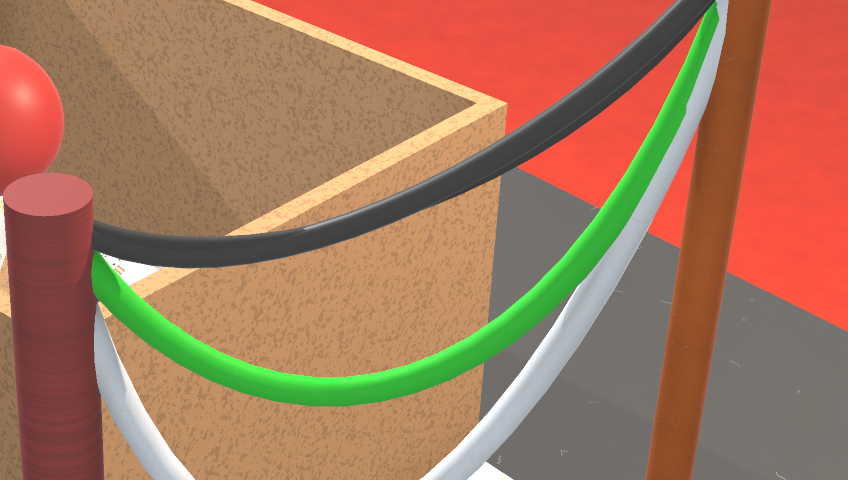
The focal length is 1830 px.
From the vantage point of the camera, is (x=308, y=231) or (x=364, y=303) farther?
(x=364, y=303)

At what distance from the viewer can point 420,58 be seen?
3.359 m

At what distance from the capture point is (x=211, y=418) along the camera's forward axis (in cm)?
82.5

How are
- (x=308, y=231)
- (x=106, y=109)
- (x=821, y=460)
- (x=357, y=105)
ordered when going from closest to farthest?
(x=308, y=231), (x=357, y=105), (x=821, y=460), (x=106, y=109)

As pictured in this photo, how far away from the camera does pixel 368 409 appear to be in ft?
3.057

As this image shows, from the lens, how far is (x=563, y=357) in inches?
24.03

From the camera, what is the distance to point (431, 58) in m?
3.361

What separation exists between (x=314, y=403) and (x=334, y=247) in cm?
24.6

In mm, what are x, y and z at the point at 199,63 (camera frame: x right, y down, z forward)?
(-129, -102, 1053)

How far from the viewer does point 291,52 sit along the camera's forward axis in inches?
39.39

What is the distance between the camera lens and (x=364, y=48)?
38.42 inches

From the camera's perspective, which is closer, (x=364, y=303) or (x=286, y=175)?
(x=364, y=303)

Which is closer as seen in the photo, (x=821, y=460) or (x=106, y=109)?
(x=821, y=460)

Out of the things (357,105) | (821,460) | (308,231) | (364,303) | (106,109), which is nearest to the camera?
(308,231)

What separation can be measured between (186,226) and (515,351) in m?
0.216

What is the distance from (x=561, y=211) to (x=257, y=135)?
1.012 ft

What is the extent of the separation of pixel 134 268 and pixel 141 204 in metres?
0.241

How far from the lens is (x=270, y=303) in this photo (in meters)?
0.829

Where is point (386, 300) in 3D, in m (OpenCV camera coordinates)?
(-0.019, 0.030, 0.907)

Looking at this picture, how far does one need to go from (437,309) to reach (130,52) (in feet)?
0.892

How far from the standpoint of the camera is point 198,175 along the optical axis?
3.580ft

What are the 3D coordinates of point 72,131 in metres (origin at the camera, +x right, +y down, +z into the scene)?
(-0.222, -0.068, 1.154)

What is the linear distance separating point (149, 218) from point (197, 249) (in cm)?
56.6
